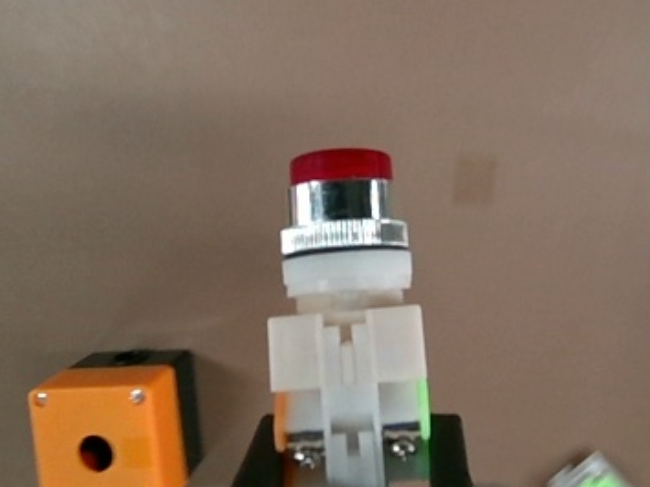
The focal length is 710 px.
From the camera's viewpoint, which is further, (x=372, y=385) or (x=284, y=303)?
(x=284, y=303)

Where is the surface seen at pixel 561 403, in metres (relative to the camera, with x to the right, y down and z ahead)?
(0.145, 0.099, 0.431)

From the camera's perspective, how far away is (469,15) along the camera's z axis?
0.398 meters

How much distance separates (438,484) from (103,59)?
0.384 meters

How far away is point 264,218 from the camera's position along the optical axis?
1.461 feet

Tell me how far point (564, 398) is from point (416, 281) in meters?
0.116

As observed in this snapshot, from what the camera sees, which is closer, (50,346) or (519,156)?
(519,156)

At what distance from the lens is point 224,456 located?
48.1cm

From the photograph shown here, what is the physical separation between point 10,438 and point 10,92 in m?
0.229

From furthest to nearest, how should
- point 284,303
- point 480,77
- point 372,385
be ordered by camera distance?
point 284,303
point 480,77
point 372,385

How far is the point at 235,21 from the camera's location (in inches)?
16.75

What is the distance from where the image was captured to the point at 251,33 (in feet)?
1.394

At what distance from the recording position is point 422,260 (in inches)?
16.98

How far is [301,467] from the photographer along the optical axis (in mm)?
146

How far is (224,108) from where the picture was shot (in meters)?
0.437

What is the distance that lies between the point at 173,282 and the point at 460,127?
20.5 centimetres

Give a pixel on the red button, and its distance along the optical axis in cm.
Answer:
(343,288), 14.4 cm

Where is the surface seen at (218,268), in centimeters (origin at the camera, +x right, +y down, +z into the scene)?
(-6.5, 1.5, 45.7)

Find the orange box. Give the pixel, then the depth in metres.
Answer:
[99,442], 0.437 metres
